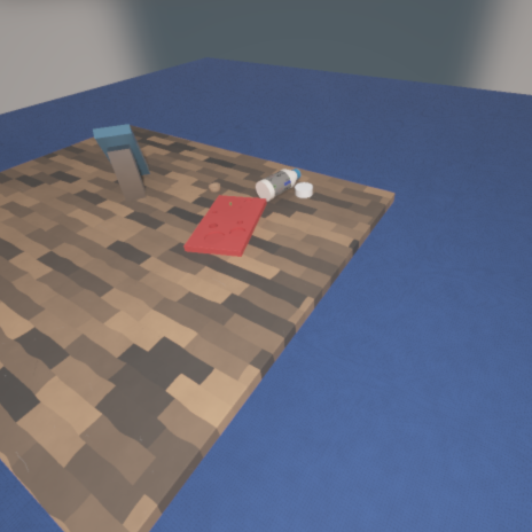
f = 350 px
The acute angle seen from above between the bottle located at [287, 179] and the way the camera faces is 51°.
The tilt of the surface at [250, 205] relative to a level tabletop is 1°.
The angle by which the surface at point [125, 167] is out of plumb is 0°.
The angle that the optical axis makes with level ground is 42°.
